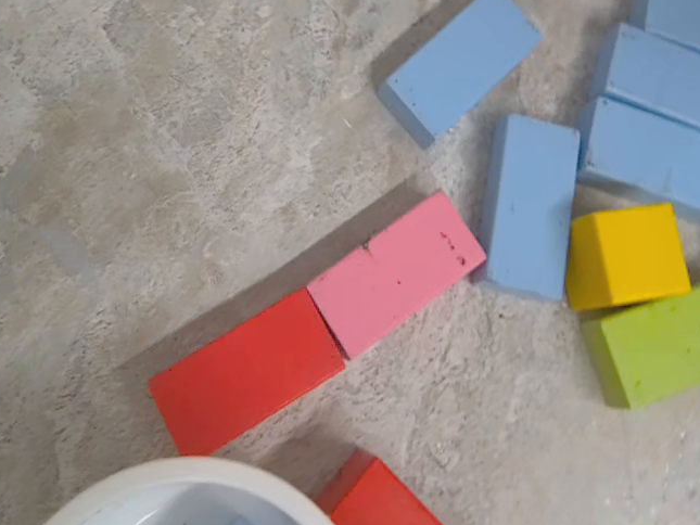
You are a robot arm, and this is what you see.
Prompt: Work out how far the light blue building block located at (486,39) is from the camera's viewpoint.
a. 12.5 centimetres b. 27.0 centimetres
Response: b. 27.0 centimetres

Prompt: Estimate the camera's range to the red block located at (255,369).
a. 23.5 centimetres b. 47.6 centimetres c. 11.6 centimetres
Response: a. 23.5 centimetres

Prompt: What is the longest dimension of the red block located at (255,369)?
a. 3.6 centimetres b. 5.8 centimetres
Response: b. 5.8 centimetres

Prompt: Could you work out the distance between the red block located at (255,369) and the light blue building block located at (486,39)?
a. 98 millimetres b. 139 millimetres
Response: b. 139 millimetres

